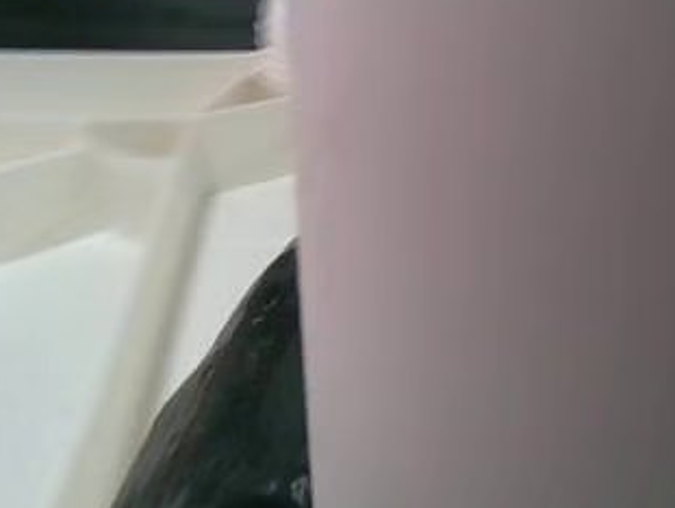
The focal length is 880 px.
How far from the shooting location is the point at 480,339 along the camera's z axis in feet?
0.226

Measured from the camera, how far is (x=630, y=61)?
7.7 centimetres

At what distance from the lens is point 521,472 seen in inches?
2.80

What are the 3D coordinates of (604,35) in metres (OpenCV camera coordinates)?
(0.024, -0.020, 0.076)

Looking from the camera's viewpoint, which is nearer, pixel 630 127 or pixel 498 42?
pixel 498 42

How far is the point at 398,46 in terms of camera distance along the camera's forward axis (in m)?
0.066

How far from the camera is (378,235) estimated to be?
0.232 ft

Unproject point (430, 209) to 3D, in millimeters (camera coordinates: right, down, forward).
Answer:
(7, -3, 64)

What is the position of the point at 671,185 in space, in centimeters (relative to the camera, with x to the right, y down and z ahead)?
(3.1, -0.6, 7.9)

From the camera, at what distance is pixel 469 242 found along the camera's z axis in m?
0.064

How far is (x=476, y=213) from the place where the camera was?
0.062 metres

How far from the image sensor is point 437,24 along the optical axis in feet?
0.198

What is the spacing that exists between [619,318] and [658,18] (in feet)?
0.088

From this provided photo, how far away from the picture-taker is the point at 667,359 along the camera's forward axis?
75 millimetres

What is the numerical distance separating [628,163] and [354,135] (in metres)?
0.028

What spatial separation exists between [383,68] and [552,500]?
0.037 metres

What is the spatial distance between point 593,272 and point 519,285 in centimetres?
1.1
